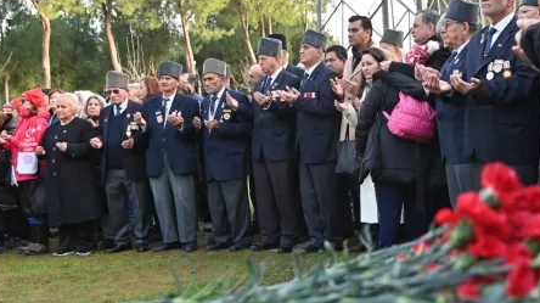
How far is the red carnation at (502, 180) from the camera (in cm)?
135.6
